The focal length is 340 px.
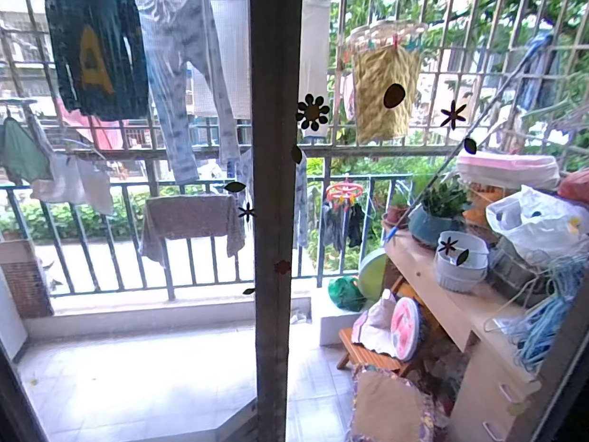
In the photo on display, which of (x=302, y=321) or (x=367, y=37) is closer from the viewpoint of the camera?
(x=367, y=37)

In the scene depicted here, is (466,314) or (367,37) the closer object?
(466,314)

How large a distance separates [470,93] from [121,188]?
85.90 inches

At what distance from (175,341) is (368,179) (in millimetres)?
1643

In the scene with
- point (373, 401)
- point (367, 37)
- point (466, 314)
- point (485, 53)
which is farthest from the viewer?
point (485, 53)

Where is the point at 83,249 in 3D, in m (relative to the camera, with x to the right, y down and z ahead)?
(-1.356, 0.182, 2.161)

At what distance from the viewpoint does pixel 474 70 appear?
229.8 cm

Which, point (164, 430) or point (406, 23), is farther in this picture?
point (164, 430)

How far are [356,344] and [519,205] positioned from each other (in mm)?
992

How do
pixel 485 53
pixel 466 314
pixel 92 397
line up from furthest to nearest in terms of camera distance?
pixel 485 53 > pixel 92 397 > pixel 466 314

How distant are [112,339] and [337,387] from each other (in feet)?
5.123

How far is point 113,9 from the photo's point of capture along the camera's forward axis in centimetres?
145.7

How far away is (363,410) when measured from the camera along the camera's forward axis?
4.604 ft

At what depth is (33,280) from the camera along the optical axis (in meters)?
2.145

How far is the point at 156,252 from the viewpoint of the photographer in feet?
6.689

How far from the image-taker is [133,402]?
1.891 m

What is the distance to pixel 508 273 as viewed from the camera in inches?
49.79

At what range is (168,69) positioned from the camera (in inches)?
62.63

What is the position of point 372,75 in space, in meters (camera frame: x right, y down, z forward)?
(0.346, -0.647, 1.499)

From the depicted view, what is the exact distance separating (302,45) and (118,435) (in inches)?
84.96

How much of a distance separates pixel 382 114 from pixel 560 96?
3.043 feet

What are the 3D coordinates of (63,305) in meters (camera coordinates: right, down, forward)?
(-1.521, 0.555, 2.214)

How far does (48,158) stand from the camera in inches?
67.32
